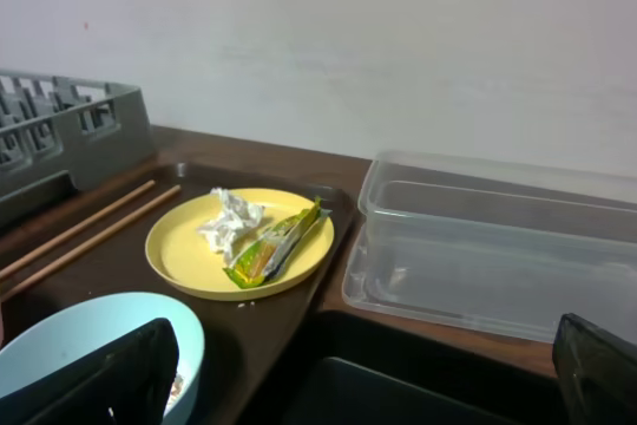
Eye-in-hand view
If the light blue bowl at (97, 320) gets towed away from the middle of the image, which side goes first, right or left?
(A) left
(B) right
(A)
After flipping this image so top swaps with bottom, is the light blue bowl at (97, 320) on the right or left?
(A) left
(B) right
(A)
